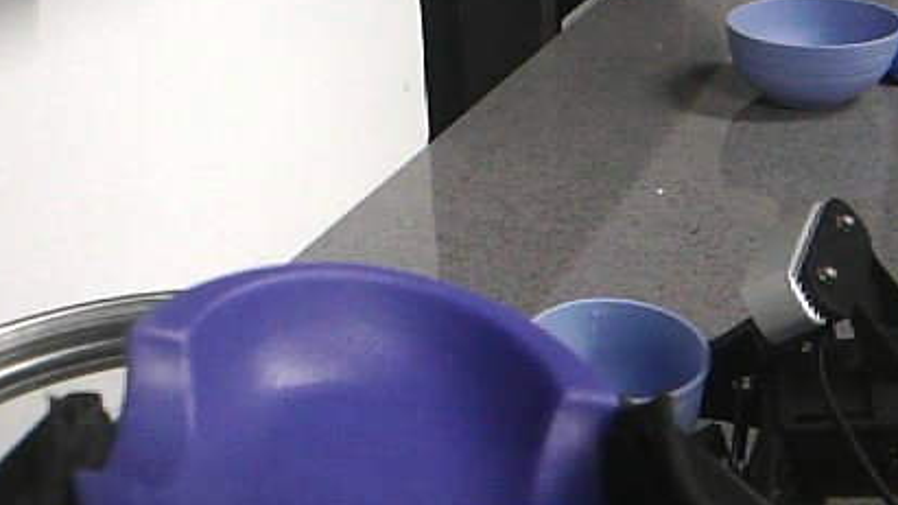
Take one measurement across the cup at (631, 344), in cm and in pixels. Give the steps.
Real size ≈ 7.7 cm
Endpoints: (558, 305), (704, 384)
Apparent size = √((704 - 558)² + (384 - 305)²) = 166 px
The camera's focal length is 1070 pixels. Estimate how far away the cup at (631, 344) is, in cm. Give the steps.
Depth = focal length · real size / apparent size = 1070 · 7.7 / 166 = 49.6 cm
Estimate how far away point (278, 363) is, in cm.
12.6
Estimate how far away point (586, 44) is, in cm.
116.0
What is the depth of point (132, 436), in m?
0.108
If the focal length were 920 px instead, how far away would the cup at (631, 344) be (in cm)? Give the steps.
Depth = focal length · real size / apparent size = 920 · 7.7 / 166 = 42.7 cm
